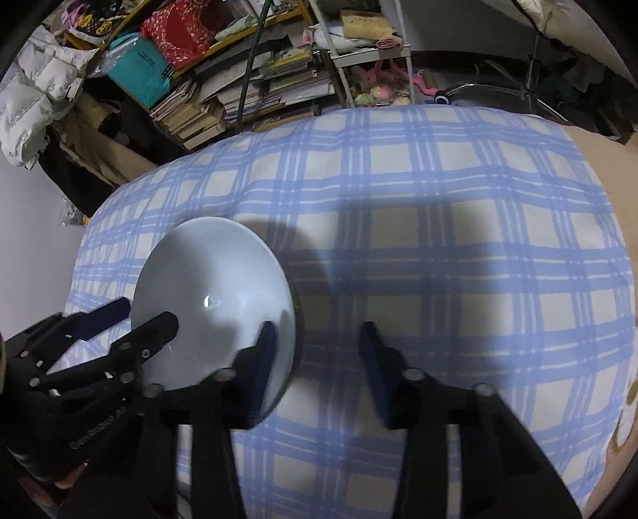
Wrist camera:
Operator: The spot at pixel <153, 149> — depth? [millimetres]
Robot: around 806 mm
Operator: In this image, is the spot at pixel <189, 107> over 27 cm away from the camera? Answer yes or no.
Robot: yes
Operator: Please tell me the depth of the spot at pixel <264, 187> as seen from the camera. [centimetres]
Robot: around 17.9 cm
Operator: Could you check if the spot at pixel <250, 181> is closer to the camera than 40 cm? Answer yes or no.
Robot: yes
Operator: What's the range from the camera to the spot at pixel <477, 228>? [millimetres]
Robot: around 117 mm
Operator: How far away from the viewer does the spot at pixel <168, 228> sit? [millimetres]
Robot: around 214 mm
